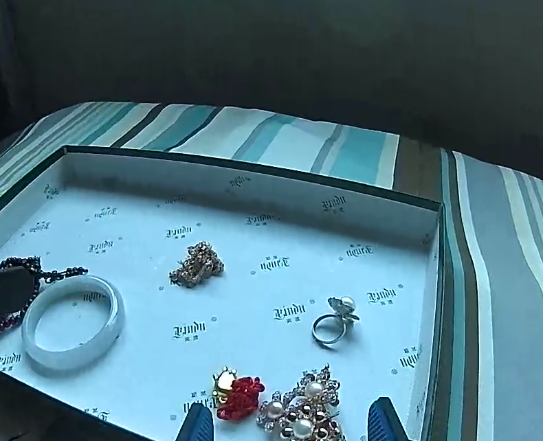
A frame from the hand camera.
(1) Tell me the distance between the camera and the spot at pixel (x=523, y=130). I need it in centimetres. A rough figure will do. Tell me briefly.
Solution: 62 cm or so.
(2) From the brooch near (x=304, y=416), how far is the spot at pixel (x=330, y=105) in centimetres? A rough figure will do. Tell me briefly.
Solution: It comes to 63 cm.
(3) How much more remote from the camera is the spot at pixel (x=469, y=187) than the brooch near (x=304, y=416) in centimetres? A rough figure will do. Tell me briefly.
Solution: It's 23 cm deeper.
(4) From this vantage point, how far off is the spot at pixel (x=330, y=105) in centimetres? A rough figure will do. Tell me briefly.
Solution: Approximately 72 cm.
